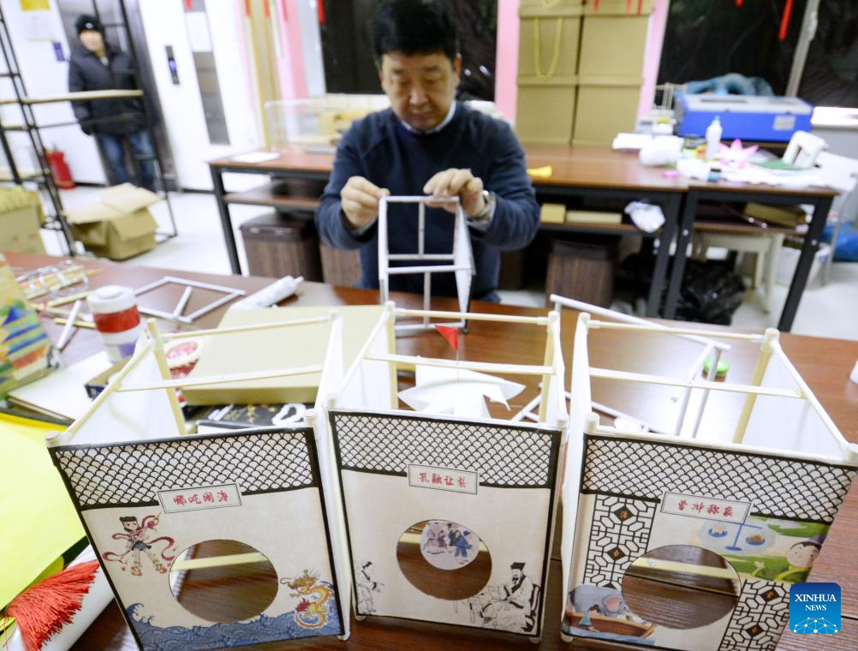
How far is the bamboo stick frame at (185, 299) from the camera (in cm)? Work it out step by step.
Edge pixels: (135, 290), (244, 294)
Actual size ≈ 26.8 cm
Apparent size = √((244 − 135)² + (294 − 290)²) = 109 px
Focal length ≈ 530 px
Depth = focal length × actual size ÷ apparent size = 530 × 26.8 ÷ 109 = 130.3 cm
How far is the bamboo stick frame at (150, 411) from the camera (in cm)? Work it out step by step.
Edge pixels: (48, 447), (342, 321)
Actual size ≈ 33.2 cm
Apparent size = √((342 − 48)² + (447 − 321)²) = 320 px
Depth = focal length × actual size ÷ apparent size = 530 × 33.2 ÷ 320 = 55.0 cm
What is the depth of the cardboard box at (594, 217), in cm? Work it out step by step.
Edge pixels: (565, 216), (622, 219)
Actual size ≈ 26.4 cm
Apparent size = √((622 − 565)² + (219 − 216)²) = 57 px
Depth = focal length × actual size ÷ apparent size = 530 × 26.4 ÷ 57 = 245.5 cm
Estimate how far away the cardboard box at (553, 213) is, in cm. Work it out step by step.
Edge pixels: (540, 213), (566, 213)
Actual size ≈ 12.1 cm
Apparent size = 566 − 540 = 26 px
Depth = focal length × actual size ÷ apparent size = 530 × 12.1 ÷ 26 = 246.7 cm
